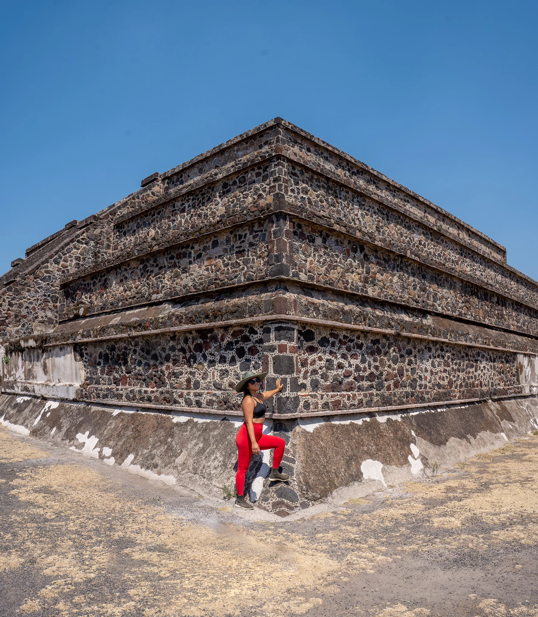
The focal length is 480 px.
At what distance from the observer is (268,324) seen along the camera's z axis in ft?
23.6

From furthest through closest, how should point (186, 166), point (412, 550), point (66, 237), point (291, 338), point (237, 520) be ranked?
1. point (66, 237)
2. point (186, 166)
3. point (291, 338)
4. point (237, 520)
5. point (412, 550)

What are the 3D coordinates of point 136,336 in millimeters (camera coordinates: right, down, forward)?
(-2681, 571, 9797)

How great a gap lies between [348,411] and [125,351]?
4.93m

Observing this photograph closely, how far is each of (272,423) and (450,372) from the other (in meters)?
5.96

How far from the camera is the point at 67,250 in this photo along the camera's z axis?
51.3ft

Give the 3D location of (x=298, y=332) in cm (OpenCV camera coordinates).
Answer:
(45, 36, 735)

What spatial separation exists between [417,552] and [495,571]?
0.76 m

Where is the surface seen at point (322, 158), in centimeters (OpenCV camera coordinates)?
(104, -293, 944)

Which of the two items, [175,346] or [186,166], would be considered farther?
[186,166]

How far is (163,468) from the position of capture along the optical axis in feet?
25.7

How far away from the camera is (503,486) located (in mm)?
7484

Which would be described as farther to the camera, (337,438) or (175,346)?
(175,346)

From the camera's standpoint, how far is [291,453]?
6.63 meters

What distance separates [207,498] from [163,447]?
1727 millimetres

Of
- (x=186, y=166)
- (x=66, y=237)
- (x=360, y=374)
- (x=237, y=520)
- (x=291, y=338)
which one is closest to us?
(x=237, y=520)

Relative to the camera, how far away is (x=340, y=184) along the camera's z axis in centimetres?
938

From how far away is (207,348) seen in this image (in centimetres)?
827

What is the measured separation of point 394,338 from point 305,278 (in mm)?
2589

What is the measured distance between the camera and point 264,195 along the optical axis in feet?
27.4

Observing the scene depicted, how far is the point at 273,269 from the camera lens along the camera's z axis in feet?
24.9

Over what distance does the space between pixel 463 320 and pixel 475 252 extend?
3139 mm

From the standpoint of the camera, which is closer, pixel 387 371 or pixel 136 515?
pixel 136 515
